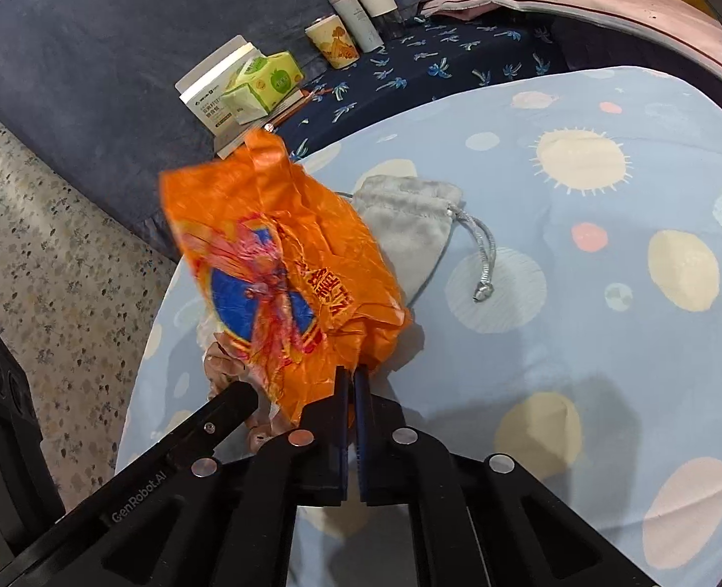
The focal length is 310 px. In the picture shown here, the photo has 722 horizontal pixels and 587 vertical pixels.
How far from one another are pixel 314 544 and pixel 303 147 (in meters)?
0.44

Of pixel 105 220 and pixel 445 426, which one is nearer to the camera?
pixel 445 426

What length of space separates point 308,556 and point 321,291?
4.85 inches

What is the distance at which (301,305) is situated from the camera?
0.13 m

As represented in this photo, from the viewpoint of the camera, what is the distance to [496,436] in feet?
0.33

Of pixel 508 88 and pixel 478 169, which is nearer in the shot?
pixel 478 169

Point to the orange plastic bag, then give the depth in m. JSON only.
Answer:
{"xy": [279, 264], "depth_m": 0.134}

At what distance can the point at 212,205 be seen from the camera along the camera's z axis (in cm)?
13.7

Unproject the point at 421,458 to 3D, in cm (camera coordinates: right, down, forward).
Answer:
(1.5, 4.0, 6.7)

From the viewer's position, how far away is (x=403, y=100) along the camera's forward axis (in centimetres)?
39.2

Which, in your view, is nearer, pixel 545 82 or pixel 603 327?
pixel 603 327

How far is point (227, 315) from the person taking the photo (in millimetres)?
129

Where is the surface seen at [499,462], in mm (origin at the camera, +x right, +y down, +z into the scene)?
(35, 42, 64)

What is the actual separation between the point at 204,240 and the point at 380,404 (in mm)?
107

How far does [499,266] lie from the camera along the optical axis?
0.14 meters

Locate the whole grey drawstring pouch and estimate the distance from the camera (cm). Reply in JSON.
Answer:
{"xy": [411, 224], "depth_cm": 16.4}

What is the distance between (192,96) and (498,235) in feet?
2.38

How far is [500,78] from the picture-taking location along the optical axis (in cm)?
41.5

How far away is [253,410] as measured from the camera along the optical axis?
141 millimetres
